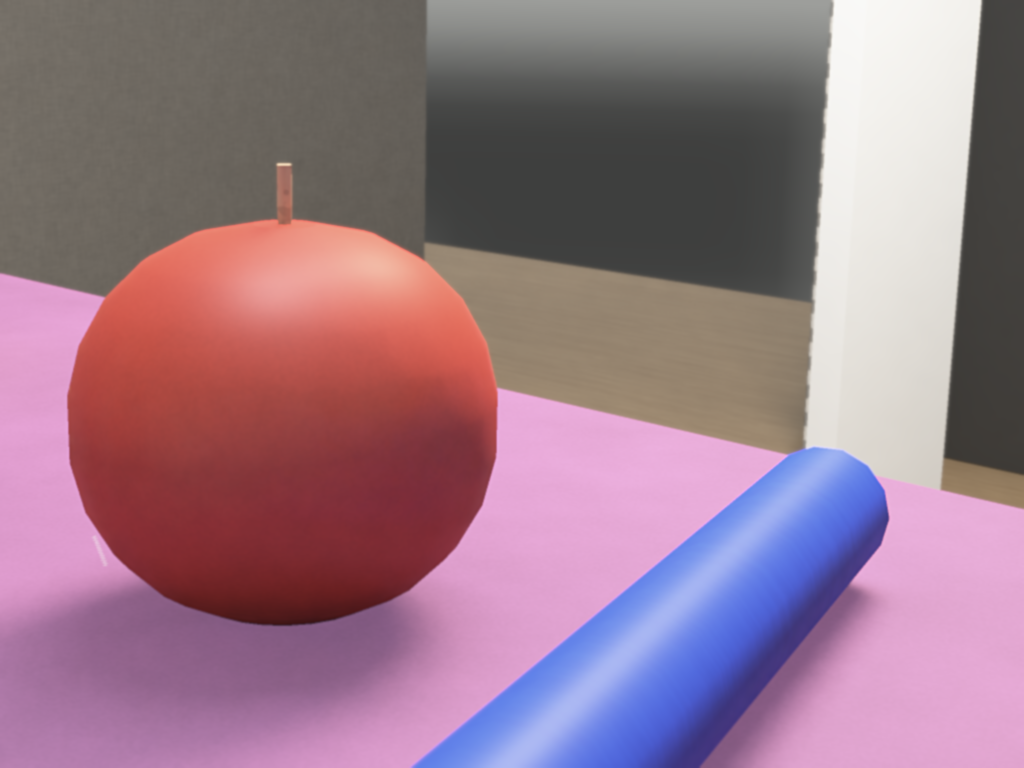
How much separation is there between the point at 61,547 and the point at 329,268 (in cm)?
9.9

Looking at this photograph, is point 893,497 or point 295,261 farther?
point 893,497

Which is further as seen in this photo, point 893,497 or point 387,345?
point 893,497

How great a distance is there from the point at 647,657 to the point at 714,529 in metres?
0.05

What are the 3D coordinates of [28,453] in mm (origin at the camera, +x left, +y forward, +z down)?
(115, 390, 17)

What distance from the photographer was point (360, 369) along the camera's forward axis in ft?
0.84

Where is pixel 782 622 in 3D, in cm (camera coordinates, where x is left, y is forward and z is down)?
(-4.1, 24.7, 3.6)

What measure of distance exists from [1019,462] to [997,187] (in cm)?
57.2

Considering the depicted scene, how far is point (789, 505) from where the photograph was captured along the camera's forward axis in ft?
0.91

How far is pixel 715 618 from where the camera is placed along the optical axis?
0.23 m

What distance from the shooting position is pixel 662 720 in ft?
0.67

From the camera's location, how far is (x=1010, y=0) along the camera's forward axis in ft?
10.74

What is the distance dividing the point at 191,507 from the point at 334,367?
0.03m

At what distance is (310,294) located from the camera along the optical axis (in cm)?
25.8

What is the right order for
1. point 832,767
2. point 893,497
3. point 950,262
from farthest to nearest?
1. point 950,262
2. point 893,497
3. point 832,767

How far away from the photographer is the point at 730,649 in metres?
0.23

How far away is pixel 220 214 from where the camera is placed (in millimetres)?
4690

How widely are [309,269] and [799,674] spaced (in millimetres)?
104

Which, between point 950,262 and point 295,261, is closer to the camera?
point 295,261

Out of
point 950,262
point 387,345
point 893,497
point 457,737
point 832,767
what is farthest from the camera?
point 950,262

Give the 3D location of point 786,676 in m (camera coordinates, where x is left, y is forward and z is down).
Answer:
(-0.045, 0.268, 0.048)

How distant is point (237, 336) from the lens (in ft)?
0.83

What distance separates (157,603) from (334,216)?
492.5 cm
